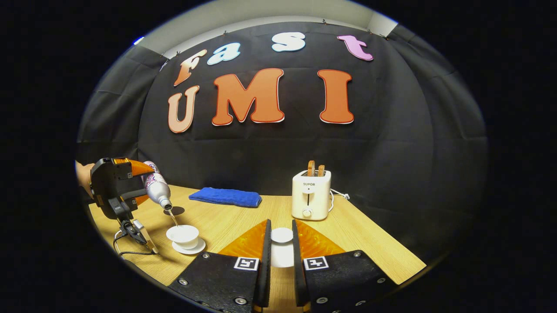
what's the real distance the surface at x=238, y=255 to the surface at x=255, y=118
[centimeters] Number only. 59.5
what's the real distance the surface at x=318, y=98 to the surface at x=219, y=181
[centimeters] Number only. 67.6
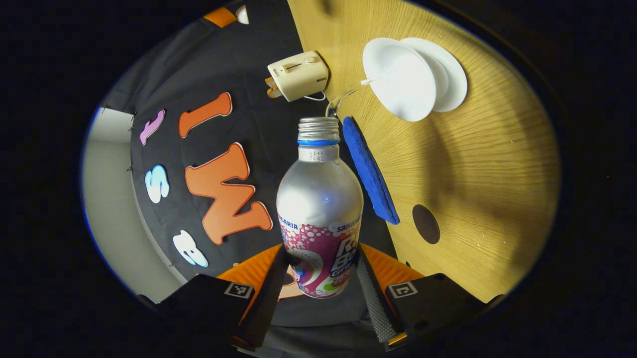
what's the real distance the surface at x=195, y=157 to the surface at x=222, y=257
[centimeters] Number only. 50.4
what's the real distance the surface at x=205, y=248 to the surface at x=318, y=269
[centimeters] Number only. 73.0
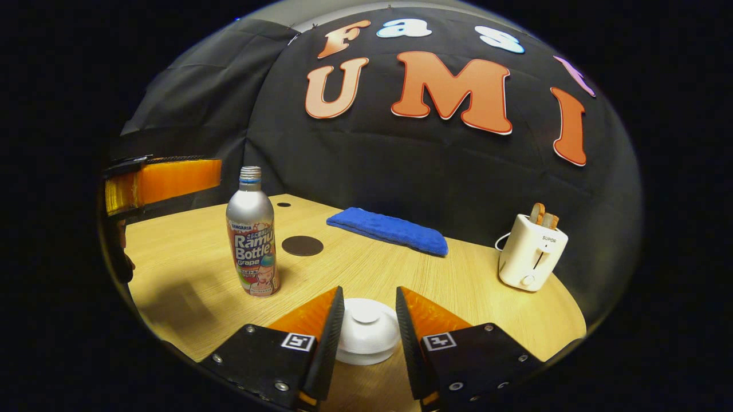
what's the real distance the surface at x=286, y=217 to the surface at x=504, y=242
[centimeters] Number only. 73.1
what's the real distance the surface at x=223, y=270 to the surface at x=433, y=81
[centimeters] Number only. 74.7
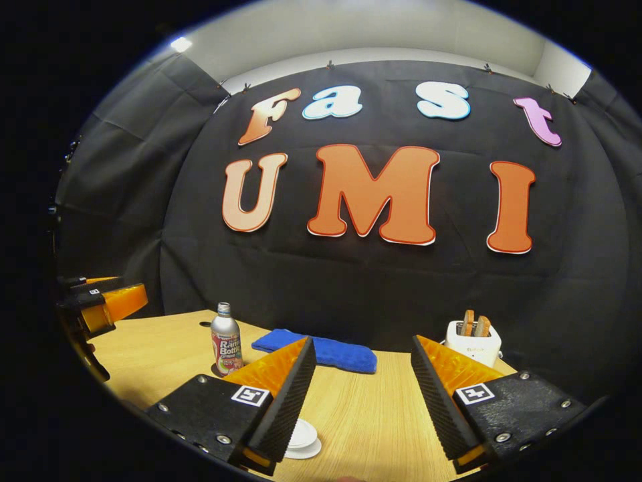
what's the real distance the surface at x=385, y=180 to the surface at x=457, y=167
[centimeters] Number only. 21.0
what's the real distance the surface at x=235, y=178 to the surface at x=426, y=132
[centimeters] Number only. 70.8
